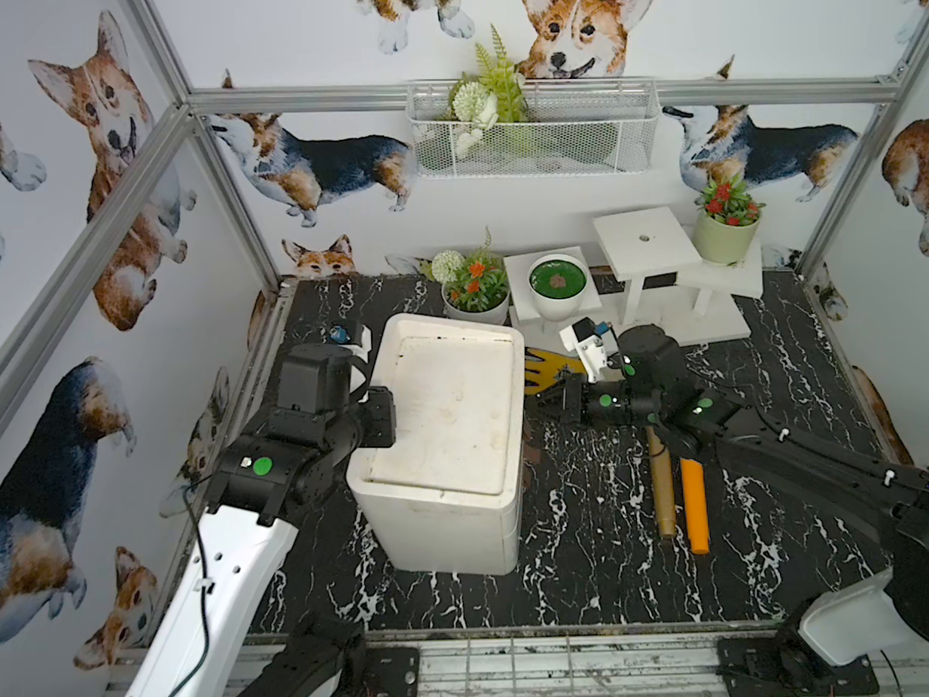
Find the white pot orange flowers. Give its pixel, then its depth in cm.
(476, 285), 97.7 cm
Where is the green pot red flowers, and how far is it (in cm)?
(727, 218), 97.2 cm
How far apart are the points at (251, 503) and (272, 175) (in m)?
0.80
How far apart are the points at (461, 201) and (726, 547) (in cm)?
78.4
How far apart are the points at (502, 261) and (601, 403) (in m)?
0.43
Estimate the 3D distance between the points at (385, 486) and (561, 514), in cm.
36.0
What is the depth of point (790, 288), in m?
1.23
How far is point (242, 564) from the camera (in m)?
0.43
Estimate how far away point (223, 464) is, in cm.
46.9
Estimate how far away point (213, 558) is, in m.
0.43
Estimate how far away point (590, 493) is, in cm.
92.4
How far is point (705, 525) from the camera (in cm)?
86.8
